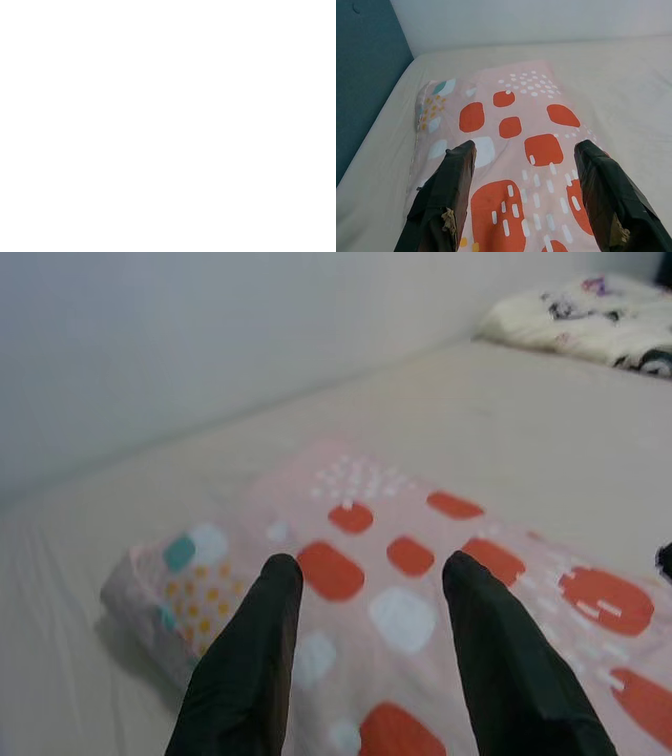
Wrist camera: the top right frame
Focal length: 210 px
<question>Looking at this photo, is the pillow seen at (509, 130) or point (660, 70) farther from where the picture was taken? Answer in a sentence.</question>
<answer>Of the pillow seen at (509, 130) and point (660, 70), the one sitting further away is point (660, 70).</answer>
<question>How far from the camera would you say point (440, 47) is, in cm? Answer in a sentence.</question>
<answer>Seen from the camera, point (440, 47) lies at a depth of 93.5 centimeters.</answer>
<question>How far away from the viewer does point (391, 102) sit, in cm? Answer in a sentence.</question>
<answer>The z-distance from the camera to point (391, 102) is 70.7 centimeters.</answer>
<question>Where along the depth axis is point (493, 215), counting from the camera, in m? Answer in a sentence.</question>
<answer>Along the camera's viewing axis, point (493, 215) is 0.251 meters out.</answer>
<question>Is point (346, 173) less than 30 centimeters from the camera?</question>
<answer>No.</answer>
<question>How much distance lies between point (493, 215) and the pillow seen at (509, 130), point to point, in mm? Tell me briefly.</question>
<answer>Straight-line distance, point (493, 215) to the pillow seen at (509, 130): 132 millimeters.</answer>
